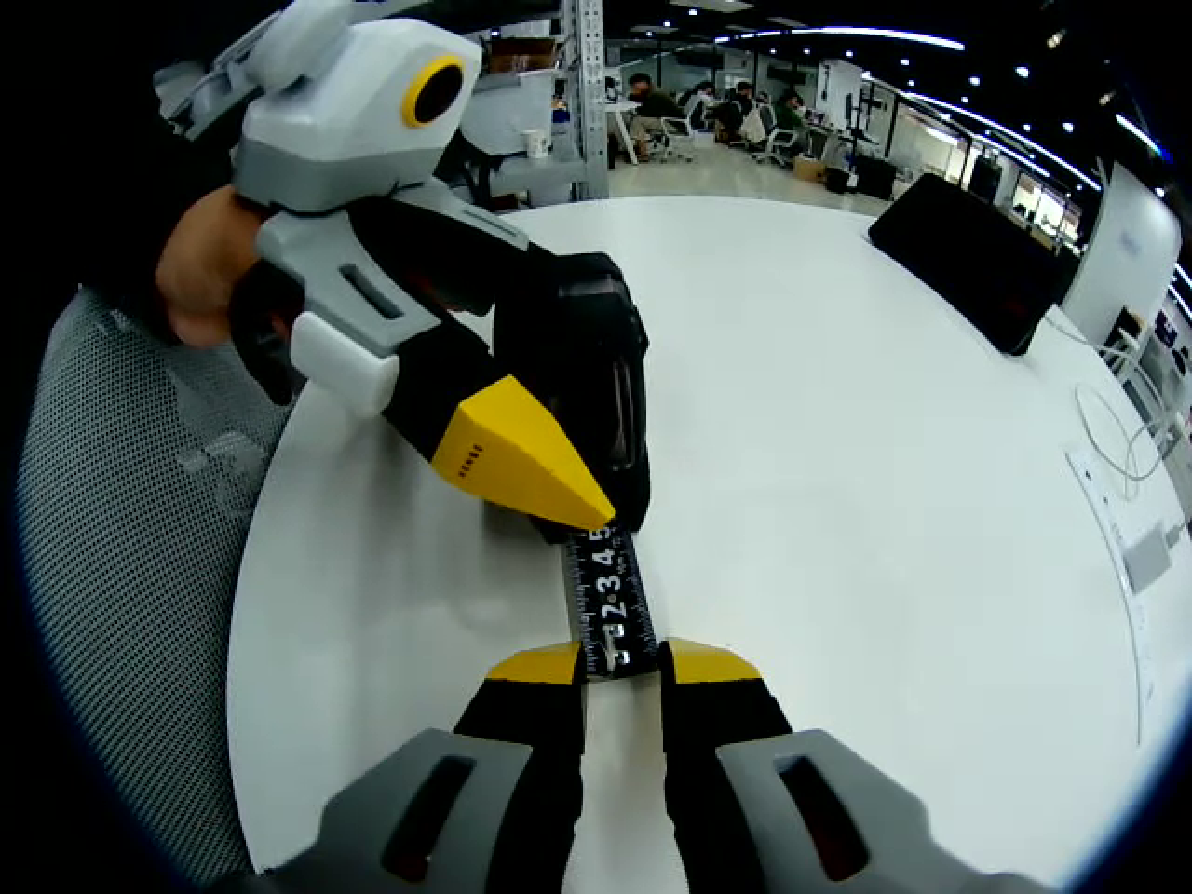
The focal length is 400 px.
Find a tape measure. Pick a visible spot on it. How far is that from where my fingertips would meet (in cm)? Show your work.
Where the fingertips would meet: pixel (623, 639), depth ≈ 12.5 cm
Tape measure: pixel (602, 576), depth ≈ 12.4 cm
Ahead = object depth - fingertip depth = 12.4 - 12.5 = -0.1 cm
Right of the fingertips ≈ -0.7 cm
Down from the fingertips ≈ -2.4 cm
Distance = √(ahead² + right² + down²) = √((-0.1)² + (-0.7)² + (-2.4)²) = 2.5 cm
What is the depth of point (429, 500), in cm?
16.0
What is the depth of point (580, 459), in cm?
10.4
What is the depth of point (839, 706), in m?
0.100
